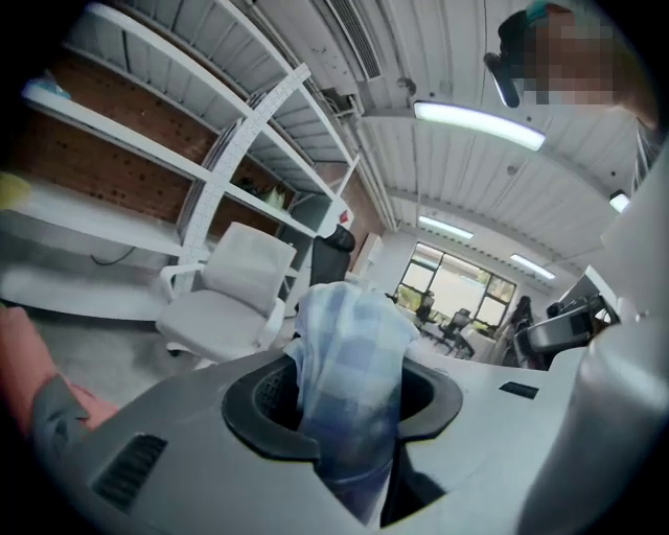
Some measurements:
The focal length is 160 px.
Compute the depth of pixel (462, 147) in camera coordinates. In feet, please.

About 4.9 feet.

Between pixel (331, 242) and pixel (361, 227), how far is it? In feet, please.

roughly 8.9 feet

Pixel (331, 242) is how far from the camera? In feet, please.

Close to 4.4 feet.

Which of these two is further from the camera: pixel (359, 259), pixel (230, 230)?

The farther one is pixel (359, 259).

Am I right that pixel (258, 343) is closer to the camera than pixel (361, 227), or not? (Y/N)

Y

